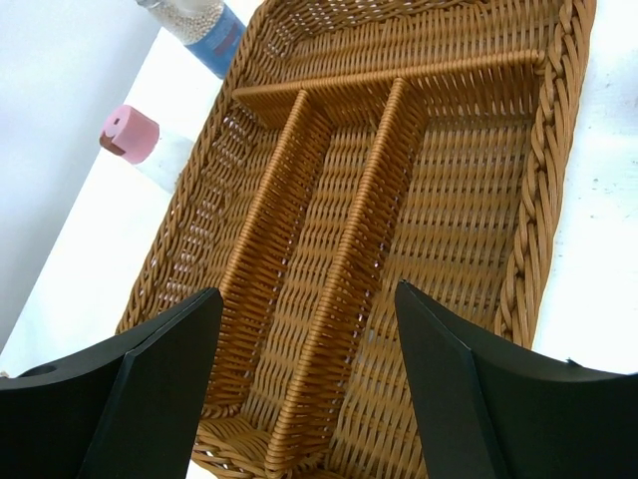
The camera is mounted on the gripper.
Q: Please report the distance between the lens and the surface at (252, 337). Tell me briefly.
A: Looks like 297mm.
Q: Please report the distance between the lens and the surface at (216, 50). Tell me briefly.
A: Looks like 383mm.
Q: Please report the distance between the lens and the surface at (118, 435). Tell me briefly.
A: Looks like 74mm.
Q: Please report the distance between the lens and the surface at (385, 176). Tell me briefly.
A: Looks like 253mm.
